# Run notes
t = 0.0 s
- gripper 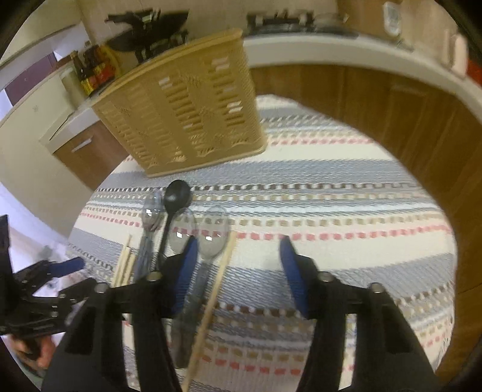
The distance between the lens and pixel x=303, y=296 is 74mm.
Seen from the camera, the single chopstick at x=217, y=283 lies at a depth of 155mm.
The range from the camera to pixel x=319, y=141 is 217mm.
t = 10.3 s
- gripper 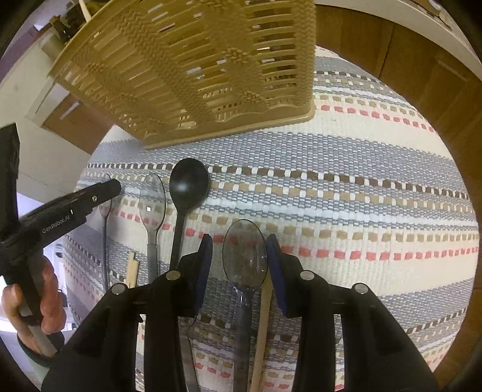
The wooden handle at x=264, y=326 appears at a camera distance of 115mm.
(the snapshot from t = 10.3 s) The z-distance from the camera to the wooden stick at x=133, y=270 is 157mm.
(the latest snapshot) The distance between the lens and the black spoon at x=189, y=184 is 141mm.
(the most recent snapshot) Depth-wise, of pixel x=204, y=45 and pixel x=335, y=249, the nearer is pixel x=204, y=45.
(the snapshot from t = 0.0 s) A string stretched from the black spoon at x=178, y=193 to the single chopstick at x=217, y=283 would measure 109mm.
